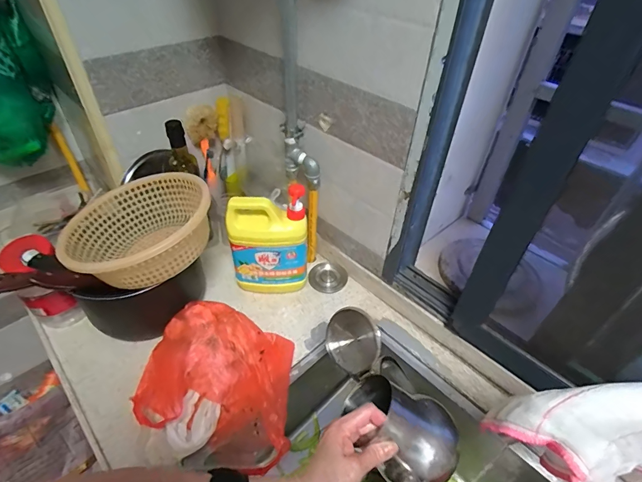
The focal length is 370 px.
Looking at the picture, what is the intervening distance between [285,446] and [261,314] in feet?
0.883

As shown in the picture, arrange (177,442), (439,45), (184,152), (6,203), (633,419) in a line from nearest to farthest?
(633,419) < (439,45) < (177,442) < (184,152) < (6,203)

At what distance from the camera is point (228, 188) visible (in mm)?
845

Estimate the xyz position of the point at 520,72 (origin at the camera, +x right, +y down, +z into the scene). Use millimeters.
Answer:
(391, -330, 718)

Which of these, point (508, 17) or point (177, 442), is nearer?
point (177, 442)

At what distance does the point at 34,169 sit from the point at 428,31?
2.887 feet

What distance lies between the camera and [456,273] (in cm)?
75.8

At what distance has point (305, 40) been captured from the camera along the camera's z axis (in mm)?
579

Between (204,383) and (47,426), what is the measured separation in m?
0.896

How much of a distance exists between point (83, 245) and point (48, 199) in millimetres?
375

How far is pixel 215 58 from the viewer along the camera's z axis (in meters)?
0.759

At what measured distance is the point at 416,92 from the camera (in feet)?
1.646

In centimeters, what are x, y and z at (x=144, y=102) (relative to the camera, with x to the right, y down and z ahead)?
(-34.4, -26.8, 71.1)

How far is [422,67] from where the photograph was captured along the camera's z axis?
18.81 inches

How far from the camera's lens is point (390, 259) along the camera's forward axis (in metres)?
0.713

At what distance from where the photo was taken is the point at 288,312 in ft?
2.457

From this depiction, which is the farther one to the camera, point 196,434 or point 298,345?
point 298,345

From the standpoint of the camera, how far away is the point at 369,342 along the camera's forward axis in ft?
1.630

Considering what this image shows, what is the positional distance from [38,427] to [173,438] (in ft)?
2.895

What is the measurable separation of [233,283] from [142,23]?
22.57 inches

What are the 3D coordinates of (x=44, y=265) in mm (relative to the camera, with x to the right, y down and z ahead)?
(-440, 39, 583)

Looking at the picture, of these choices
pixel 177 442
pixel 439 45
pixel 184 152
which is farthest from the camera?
pixel 184 152

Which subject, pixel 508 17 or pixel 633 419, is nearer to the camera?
pixel 633 419
